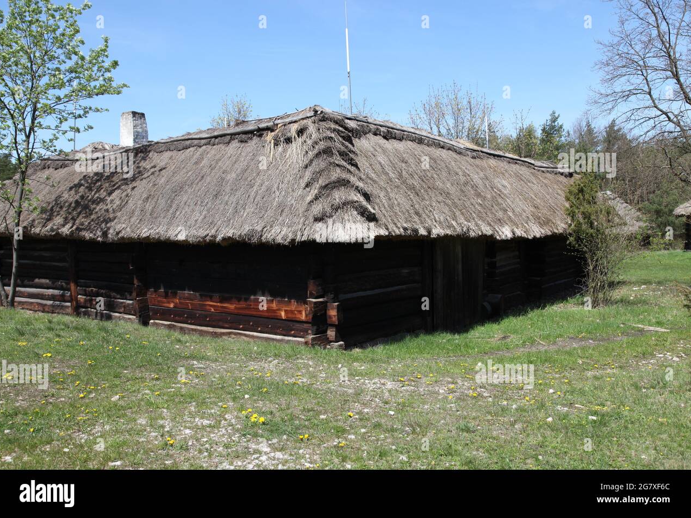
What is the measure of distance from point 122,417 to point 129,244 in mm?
6719

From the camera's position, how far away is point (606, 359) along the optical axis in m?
7.96

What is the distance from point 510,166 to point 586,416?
1128 centimetres

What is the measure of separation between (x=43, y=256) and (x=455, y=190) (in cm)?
1006

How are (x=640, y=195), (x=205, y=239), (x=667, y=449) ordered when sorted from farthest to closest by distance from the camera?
(x=640, y=195)
(x=205, y=239)
(x=667, y=449)

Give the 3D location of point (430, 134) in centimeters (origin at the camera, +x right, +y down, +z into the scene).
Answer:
(201, -297, 1264)

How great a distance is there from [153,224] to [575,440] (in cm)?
811

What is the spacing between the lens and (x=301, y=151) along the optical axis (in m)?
9.06

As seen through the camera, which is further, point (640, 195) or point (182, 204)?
point (640, 195)

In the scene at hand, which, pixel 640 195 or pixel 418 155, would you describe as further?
pixel 640 195

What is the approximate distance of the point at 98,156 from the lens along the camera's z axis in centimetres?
1351

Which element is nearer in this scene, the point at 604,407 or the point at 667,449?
the point at 667,449

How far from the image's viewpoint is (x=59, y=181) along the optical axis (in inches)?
532

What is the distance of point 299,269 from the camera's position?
874 cm

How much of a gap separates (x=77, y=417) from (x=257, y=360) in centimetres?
305

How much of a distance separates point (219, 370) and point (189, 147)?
20.5ft

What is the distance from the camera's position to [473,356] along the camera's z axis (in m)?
8.50

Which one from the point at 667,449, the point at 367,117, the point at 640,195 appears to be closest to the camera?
the point at 667,449

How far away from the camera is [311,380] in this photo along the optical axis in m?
6.69

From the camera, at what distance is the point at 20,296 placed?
13.5m

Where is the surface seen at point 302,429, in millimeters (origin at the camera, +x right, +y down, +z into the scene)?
(-398, 1582, 4937)

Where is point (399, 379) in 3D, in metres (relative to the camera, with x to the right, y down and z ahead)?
(0.69, 1.54, 6.82)
